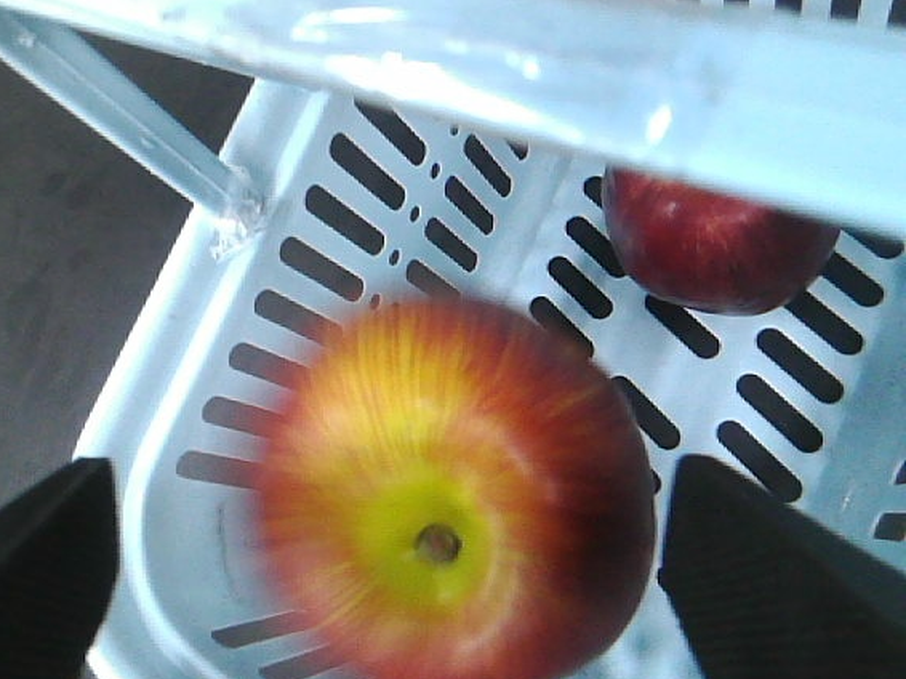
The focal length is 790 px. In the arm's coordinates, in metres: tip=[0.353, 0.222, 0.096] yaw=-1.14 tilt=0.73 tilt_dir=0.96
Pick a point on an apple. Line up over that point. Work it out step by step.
Apple: at (450, 543)
Where the gripper would land: (446, 517)
Gap right in the image ≈ -0.001 m
Gap up in the image ≈ -0.004 m
Image right, in the arm's axes = (cos(yaw), sin(yaw)) = (cos(-1.14), sin(-1.14)) = (0.418, -0.909)
Image up, in the arm's axes = (-sin(yaw), cos(yaw)) = (0.909, 0.418)
Move = gap right × image right + gap up × image up = -0.001 × (0.418, -0.909) + (-0.004) × (0.909, 0.418) = (-0.004, -0.001) m
New position = tip + move = (0.353, 0.222) + (-0.004, -0.001) = (0.349, 0.221) m
Distance to move = √((-0.004)² + (-0.001)²) = 0.004 m
Lined up to begin with (within 0.02 m)? 0.004 < 0.02, so yes
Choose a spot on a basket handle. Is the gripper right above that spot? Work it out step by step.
Basket handle: at (522, 55)
Where the gripper would land: (446, 517)
Gap right in the image ≈ 0.032 m
Gap up in the image ≈ 0.047 m
Image right, in the arm's axes = (cos(yaw), sin(yaw)) = (cos(-1.14), sin(-1.14)) = (0.418, -0.909)
Image up, in the arm's axes = (-sin(yaw), cos(yaw)) = (0.909, 0.418)
Move = gap right × image right + gap up × image up = 0.032 × (0.418, -0.909) + 0.047 × (0.909, 0.418) = (0.056, -0.009) m
New position = tip + move = (0.353, 0.222) + (0.056, -0.009) = (0.409, 0.213) m
Distance to move = √(0.056² + (-0.009)²) = 0.057 m
Lined up (within 0.02 m)? 0.057 ≥ 0.02, so no
